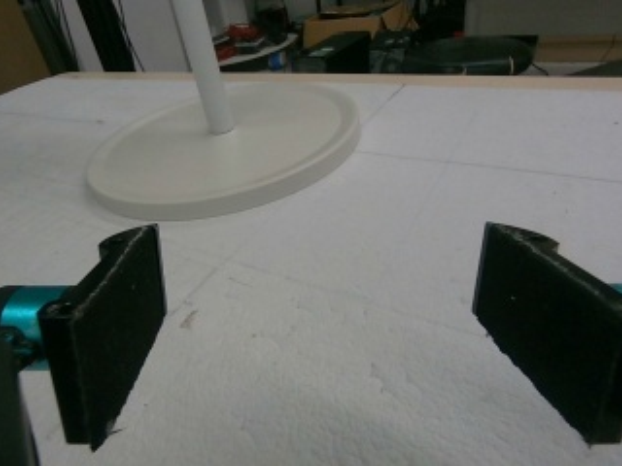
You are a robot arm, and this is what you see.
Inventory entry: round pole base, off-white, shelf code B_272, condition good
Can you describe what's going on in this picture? Two black gripper jaws are open over a pale, slightly worn tabletop. A round off-white base with a pole rising from it stands further back on the left. Beyond the table's edge there is a cluttered background with a cardboard box and various dark items.
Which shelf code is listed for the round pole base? B_272
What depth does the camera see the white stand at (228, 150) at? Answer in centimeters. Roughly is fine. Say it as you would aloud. Twenty-eight centimetres
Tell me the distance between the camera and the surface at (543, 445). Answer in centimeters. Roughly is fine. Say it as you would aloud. Twelve centimetres
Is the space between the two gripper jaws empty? Yes, the jaws are open with nothing held between them.
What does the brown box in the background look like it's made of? Cardboard, it seems
